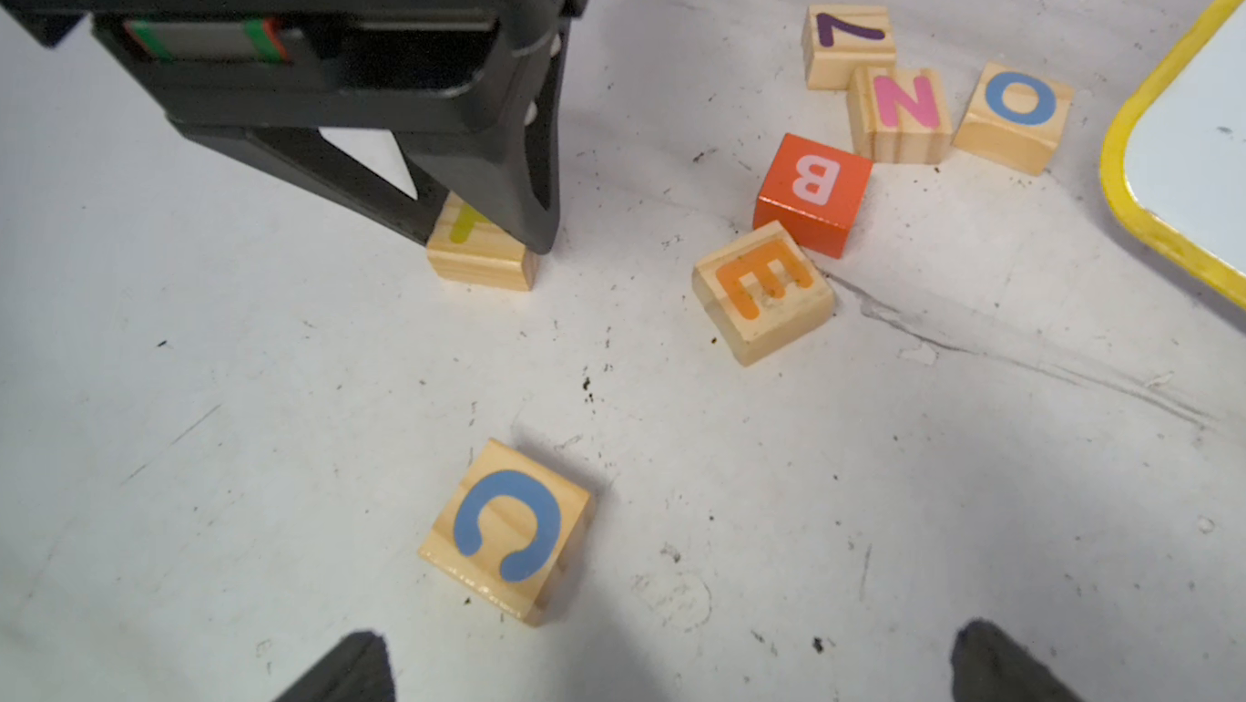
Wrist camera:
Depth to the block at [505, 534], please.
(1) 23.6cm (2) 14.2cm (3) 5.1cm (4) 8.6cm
(2)
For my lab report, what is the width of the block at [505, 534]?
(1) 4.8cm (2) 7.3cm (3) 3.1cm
(3)
